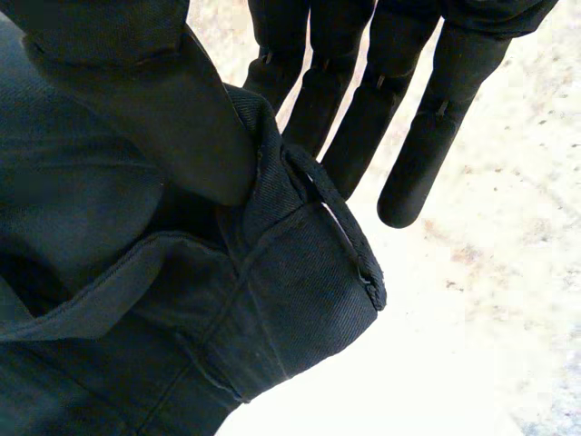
Say which is more distant from the camera: the spot at 516,382 or the spot at 546,43. Reply in plain English.
=> Looks like the spot at 516,382.
Quick one: depth of the spot at 493,153? Reply in plain English.
=> 50.7 centimeters from the camera.
Roughly how far is the spot at 516,382 from the spot at 493,153 in the actual scene? Reply in plain English.
=> About 37.5 centimeters, straight-line.
Work out how far the spot at 528,272 is from the camera's viewpoint. Reply in plain English.
=> Maybe 52.7 centimeters.
So how far away from us is the spot at 498,226 in this picture? Reply in plain English.
=> Estimated at 52.8 centimeters.
I need to know if the spot at 475,302 is closer than 40 centimeters to the camera. (Y/N)
=> N.
Camera-to-spot at 540,322 range? Reply in plain English.
=> Estimated at 53.9 centimeters.
